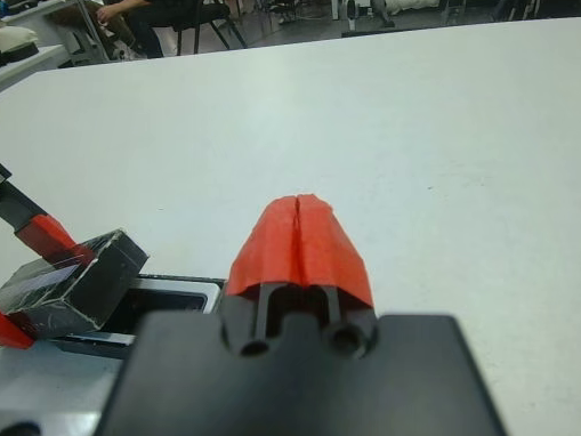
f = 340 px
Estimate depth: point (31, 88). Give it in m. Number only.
0.711

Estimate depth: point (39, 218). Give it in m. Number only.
0.212

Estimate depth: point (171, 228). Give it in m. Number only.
0.289

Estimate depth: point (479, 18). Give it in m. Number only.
2.615

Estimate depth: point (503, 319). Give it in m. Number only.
0.179

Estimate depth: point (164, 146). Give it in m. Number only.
0.406

